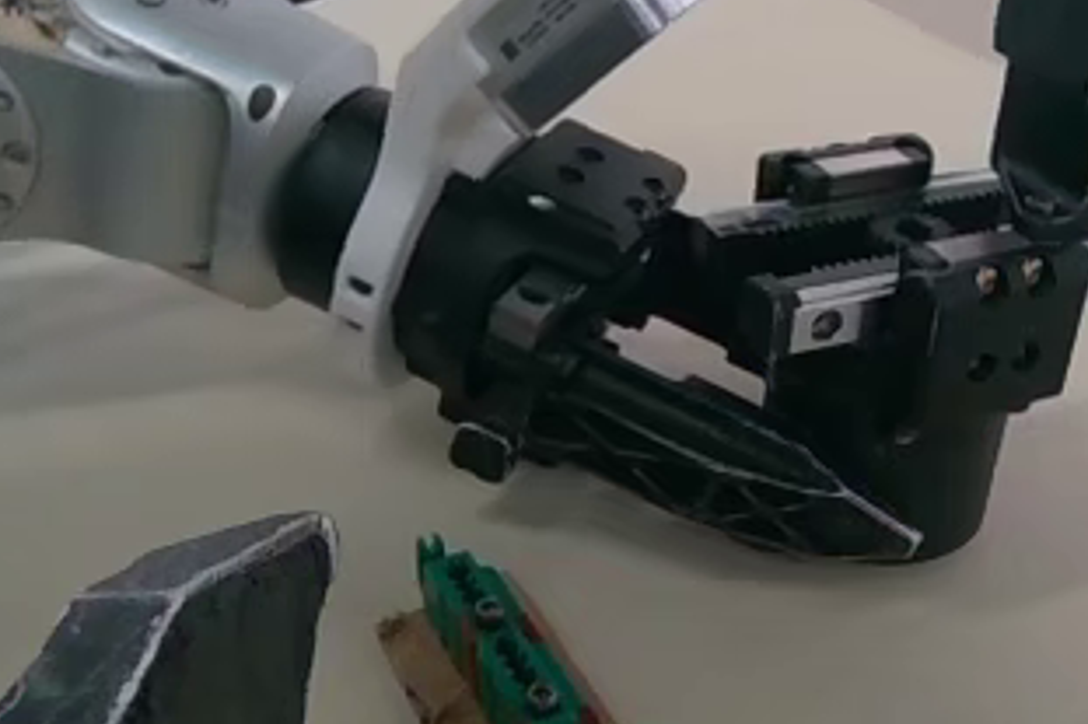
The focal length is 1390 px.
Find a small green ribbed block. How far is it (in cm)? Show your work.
Location: (516, 676)
Edge pixels: (466, 678), (541, 634)
Size in pixels = √((541 - 466)² + (678 - 634)²) = 87 px
True size ≈ 1.4 cm
Distance from the camera = focal length × true size / size in pixels = 1390 × 1.4 / 87 = 22.4 cm
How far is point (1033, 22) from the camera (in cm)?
24.1
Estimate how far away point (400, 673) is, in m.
0.231
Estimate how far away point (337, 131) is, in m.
0.269
